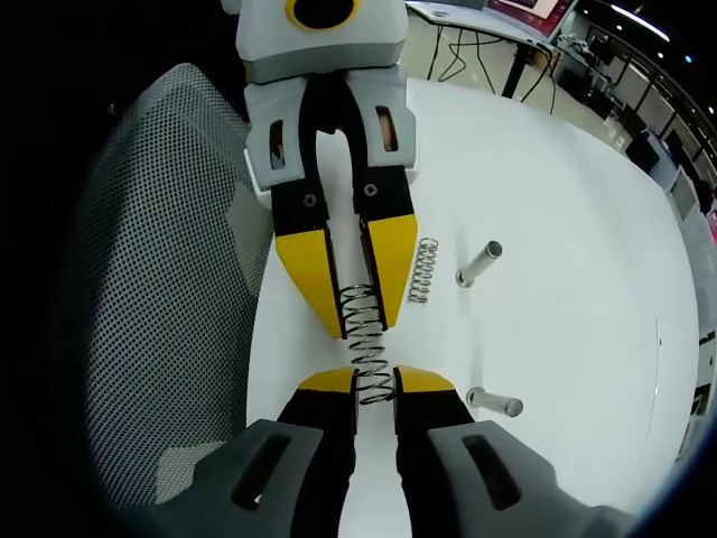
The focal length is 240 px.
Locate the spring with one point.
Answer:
(364, 330)

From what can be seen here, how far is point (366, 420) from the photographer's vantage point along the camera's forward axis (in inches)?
5.70

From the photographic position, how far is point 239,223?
202 millimetres

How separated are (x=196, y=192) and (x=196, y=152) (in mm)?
35

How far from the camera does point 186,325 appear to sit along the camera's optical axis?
14.0 cm

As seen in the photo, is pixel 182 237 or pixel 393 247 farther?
pixel 182 237

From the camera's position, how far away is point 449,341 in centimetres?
16.6

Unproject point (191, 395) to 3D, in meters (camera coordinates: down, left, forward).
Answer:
(0.102, 0.140, 0.128)

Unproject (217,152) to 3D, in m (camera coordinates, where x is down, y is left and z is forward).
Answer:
(-0.102, 0.134, 0.165)

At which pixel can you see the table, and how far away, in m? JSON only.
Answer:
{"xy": [560, 202], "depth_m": 0.221}

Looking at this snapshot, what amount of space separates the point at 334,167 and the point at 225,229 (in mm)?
129

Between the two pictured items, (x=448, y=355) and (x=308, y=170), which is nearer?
(x=308, y=170)

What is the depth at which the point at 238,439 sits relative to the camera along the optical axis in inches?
1.80

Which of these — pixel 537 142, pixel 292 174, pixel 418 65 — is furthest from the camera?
pixel 418 65

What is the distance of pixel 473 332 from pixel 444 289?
0.042 metres

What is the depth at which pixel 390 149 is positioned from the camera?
9.9cm

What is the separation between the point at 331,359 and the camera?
0.164 meters

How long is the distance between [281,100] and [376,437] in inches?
8.46

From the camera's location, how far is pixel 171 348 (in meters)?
0.124
